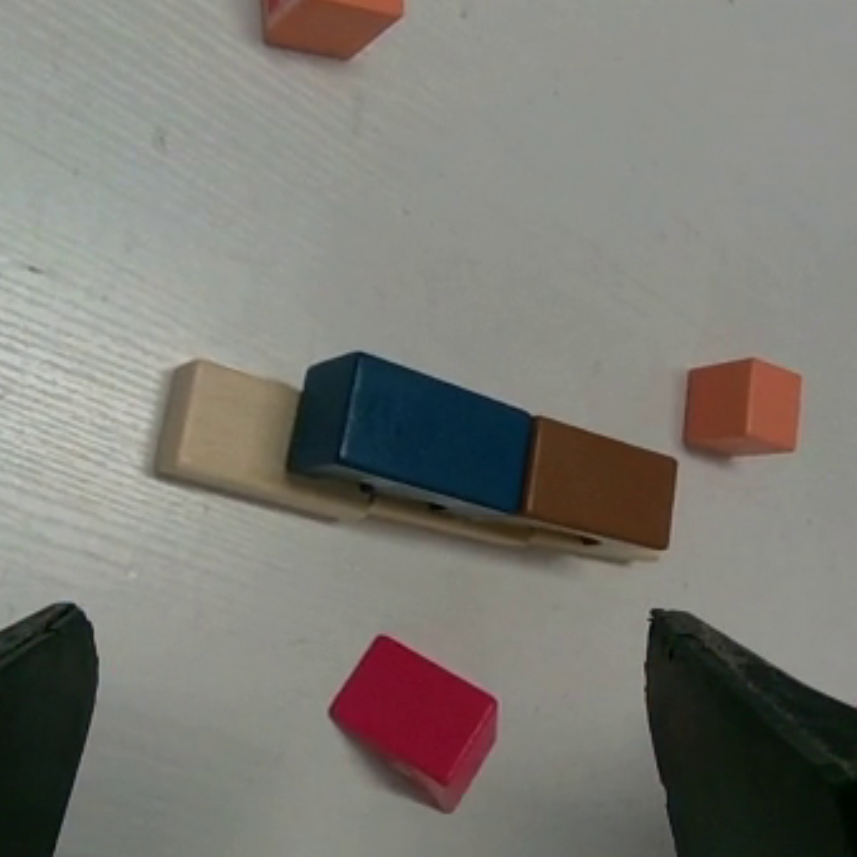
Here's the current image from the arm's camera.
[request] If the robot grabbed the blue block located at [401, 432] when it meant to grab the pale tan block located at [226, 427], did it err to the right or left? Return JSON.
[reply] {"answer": "right"}
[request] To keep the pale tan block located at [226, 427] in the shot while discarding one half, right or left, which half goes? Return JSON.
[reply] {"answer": "right"}
